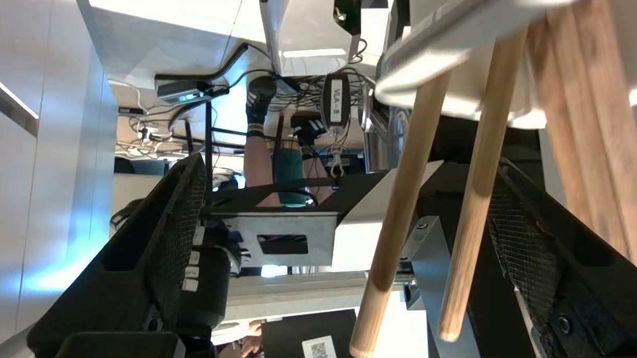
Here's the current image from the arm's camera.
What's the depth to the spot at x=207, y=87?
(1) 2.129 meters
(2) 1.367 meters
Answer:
2
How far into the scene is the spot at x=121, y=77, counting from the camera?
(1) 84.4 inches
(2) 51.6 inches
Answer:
2
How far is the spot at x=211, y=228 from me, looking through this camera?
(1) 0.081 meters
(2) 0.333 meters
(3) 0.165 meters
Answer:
2
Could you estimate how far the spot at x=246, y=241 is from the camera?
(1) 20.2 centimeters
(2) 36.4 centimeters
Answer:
2
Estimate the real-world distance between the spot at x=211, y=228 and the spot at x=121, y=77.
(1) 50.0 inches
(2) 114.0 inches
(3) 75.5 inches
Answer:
1
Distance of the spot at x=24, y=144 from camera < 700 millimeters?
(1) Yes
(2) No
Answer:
1
